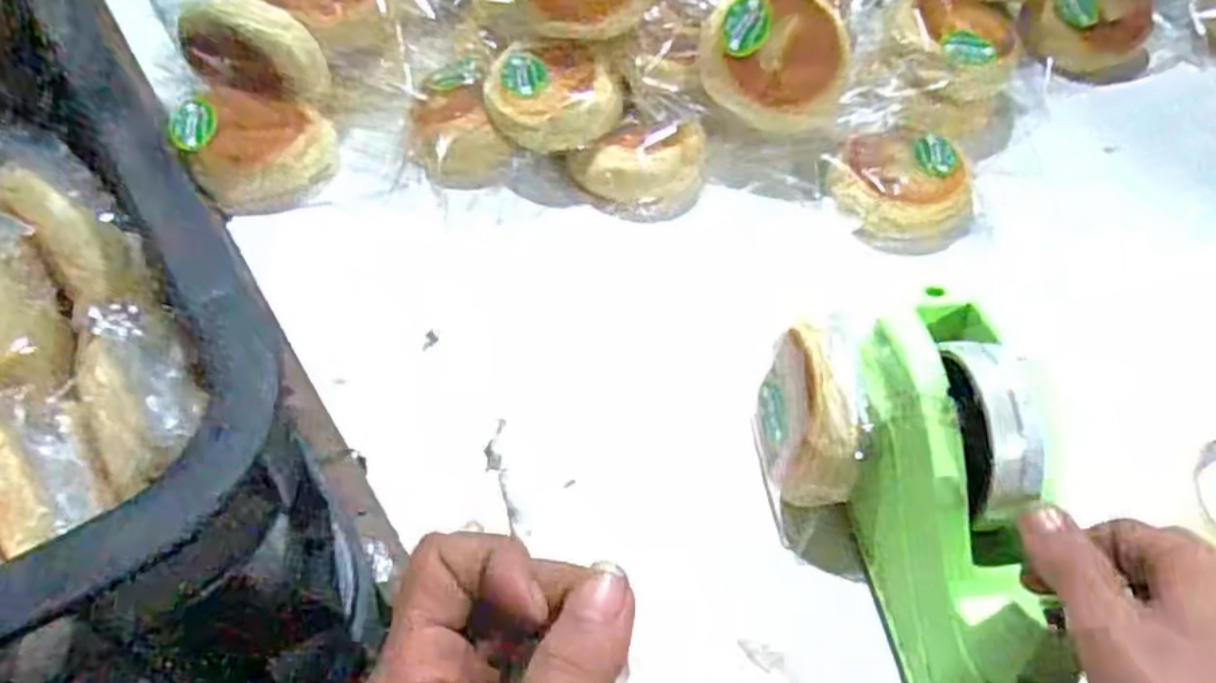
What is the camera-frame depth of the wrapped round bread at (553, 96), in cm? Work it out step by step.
Opposite edges: (482, 95), (624, 95)
Actual size across the view ~ 9.4 cm
Size in pixels = 624 - 482 = 142 px
Focal length ~ 900 px
Distance from the camera = focal length * actual size / size in pixels = 900 * 9.4 / 142 = 59.6 cm
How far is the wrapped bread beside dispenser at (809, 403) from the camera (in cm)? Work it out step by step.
Opposite edges: (813, 323), (813, 508)
Actual size across the view ~ 9.4 cm
Size in pixels = 508 - 323 = 185 px
Distance from the camera = focal length * actual size / size in pixels = 900 * 9.4 / 185 = 45.7 cm
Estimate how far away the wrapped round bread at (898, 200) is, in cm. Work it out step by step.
Opposite edges: (824, 188), (972, 188)
Actual size across the view ~ 10.0 cm
Size in pixels = 972 - 824 = 148 px
Distance from the camera = focal length * actual size / size in pixels = 900 * 10.0 / 148 = 60.8 cm
